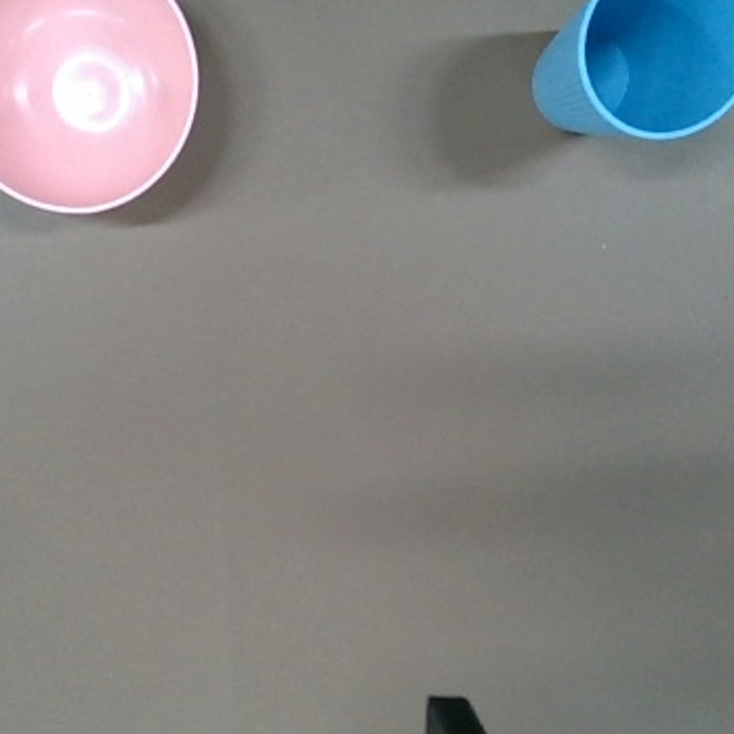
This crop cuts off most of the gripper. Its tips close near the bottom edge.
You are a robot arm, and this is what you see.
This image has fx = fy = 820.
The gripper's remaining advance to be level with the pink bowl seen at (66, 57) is 32.6 cm.
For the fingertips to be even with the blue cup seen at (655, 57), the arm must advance 30.3 cm.
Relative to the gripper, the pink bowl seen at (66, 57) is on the left.
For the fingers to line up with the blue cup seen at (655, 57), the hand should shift 23.7 cm right.
